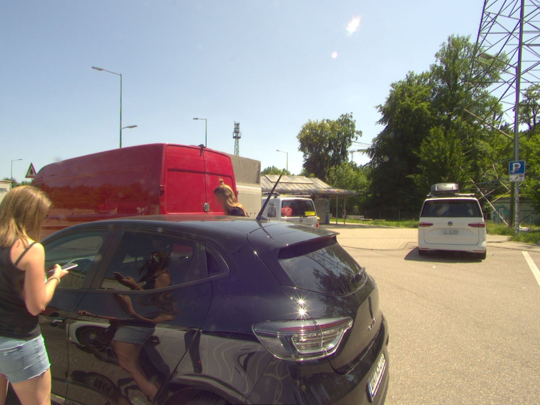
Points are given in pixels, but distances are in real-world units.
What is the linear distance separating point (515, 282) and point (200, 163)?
6713 mm

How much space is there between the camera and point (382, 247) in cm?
1379

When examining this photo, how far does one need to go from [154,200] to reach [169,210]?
0.84ft

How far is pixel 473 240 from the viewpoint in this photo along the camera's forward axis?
32.2ft

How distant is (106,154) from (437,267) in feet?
26.9

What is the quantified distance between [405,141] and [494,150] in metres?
15.9

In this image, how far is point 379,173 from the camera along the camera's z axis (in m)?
51.0

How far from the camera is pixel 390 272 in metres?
8.10

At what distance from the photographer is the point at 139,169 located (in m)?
5.18

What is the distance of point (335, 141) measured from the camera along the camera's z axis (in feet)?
210

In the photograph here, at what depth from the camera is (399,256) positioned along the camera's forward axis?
11.1 meters

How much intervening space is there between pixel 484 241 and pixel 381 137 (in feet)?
146

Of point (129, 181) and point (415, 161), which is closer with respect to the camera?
point (129, 181)

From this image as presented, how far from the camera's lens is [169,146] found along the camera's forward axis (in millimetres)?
5070

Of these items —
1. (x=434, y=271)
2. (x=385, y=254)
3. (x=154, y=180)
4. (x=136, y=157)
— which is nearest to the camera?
(x=154, y=180)

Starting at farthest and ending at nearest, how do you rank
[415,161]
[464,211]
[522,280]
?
[415,161] → [464,211] → [522,280]

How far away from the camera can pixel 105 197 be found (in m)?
5.61

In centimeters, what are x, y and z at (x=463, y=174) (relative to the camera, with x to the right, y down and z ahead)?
(1774, -241, 3089)

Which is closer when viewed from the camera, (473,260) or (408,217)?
(473,260)

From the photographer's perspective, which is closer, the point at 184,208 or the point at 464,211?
the point at 184,208

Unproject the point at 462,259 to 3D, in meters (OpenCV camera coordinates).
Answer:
(5.97, 1.70, 10.44)

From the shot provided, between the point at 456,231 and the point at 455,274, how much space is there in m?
2.62

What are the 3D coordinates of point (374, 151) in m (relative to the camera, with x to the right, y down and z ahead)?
(16.82, -7.85, 53.90)
